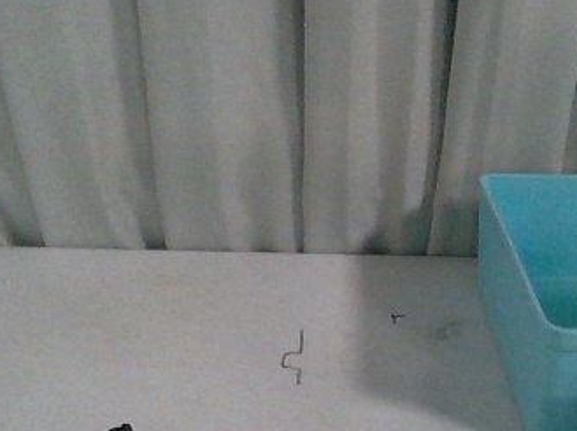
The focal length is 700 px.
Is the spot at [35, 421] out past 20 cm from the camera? Yep
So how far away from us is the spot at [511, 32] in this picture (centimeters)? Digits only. 54.6
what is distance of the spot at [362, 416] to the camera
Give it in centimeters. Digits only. 47.3
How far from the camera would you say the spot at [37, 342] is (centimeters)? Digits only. 56.0
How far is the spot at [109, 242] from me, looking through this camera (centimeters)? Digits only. 68.6
